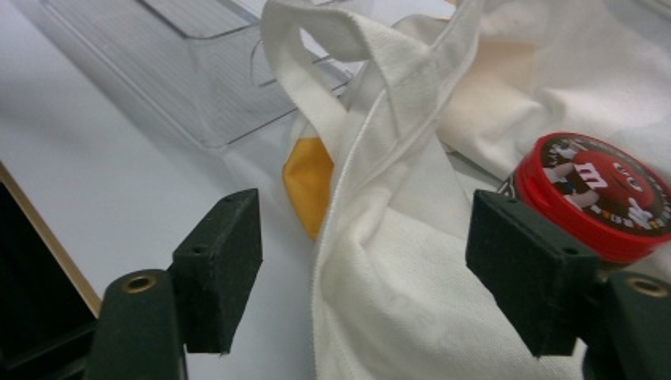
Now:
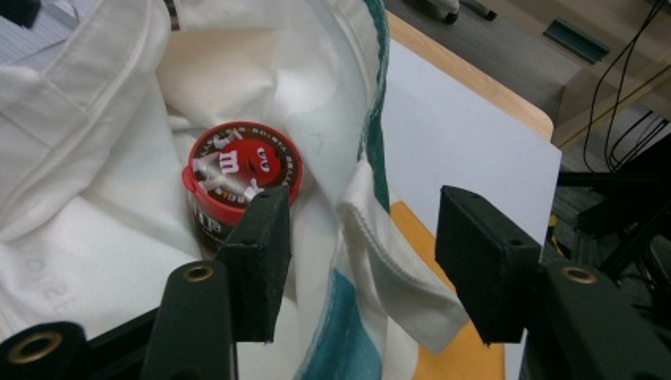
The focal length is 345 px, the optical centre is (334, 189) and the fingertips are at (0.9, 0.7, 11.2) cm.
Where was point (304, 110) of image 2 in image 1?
[633, 125]
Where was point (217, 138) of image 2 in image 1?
[559, 147]
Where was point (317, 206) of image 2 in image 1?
out of view
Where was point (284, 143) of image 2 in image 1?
[633, 160]
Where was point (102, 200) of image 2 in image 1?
[408, 212]
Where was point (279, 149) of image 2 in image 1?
[633, 167]
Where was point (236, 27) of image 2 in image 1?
[509, 42]
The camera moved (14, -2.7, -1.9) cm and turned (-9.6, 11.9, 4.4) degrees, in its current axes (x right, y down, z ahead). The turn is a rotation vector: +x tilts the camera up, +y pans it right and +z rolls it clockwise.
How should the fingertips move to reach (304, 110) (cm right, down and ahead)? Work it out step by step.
Match in image 1: (633, 125)
Lens distortion: small
Without the rotation = (633, 125) rotated by (9.6, -11.9, -4.4) degrees = (529, 58)
Parallax in x = 529 − 304 = 225 px
Pixels from centre = 529 − 334 = 195 px
Depth = (focal length × move right − pixels from centre × move ahead) / parallax = (345 × 14 − 195 × (-1.9)) / 225 = (4830 − (-370.5)) / 225 = 5200.5 / 225 = 23.1 cm
Right of the camera = (x − centre x) × depth / focal length = (304 − 334) × 23.1 / 345 = -2.0 cm
Down from the camera = (y − centre y) × depth / focal length = (110 − 189) × 23.1 / 345 = -5.3 cm
Offset = (right, down, depth) − fingertips = (-2.0, -5.3, 23.1) − (0.9, 0.7, 11.2) = (-2.9, -6.0, 11.9) cm
Between the fingers? no
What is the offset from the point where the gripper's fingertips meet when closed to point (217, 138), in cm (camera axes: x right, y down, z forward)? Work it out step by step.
Match in image 1: (559, 147)
Lens distortion: small
Without the rotation = (559, 147) rotated by (9.6, -11.9, -4.4) degrees = (468, 80)
Parallax in x = 468 − 217 = 251 px
Pixels from centre = 468 − 334 = 134 px
Depth = (focal length × move right − pixels from centre × move ahead) / parallax = (345 × 14 − 134 × (-1.9)) / 251 = (4830 − (-254.6)) / 251 = 5084.6 / 251 = 20.3 cm
Right of the camera = (x − centre x) × depth / focal length = (217 − 334) × 20.3 / 345 = -6.9 cm
Down from the camera = (y − centre y) × depth / focal length = (138 − 189) × 20.3 / 345 = -3.0 cm
Offset = (right, down, depth) − fingertips = (-6.9, -3.0, 20.3) − (0.9, 0.7, 11.2) = (-7.8, -3.7, 9.1) cm
Between the fingers? no
